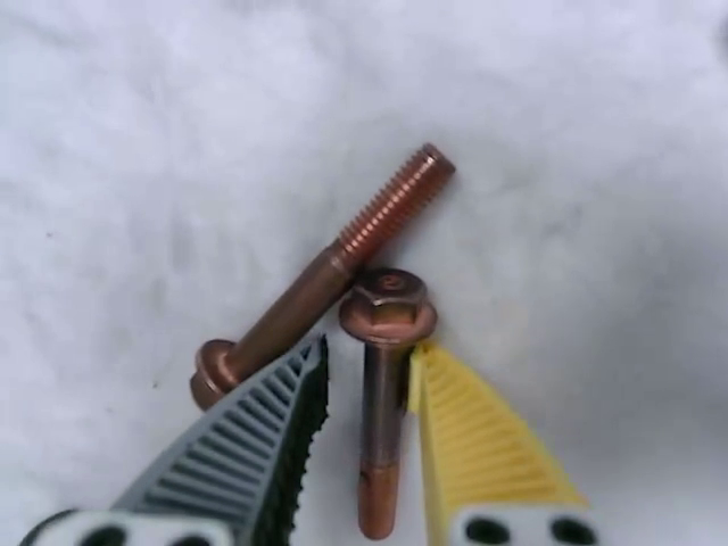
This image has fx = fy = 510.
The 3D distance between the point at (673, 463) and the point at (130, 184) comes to 0.143 meters.
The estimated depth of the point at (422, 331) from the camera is 0.102 meters.
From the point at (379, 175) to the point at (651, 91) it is 0.054 meters.
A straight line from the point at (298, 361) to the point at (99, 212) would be 0.055 meters long.
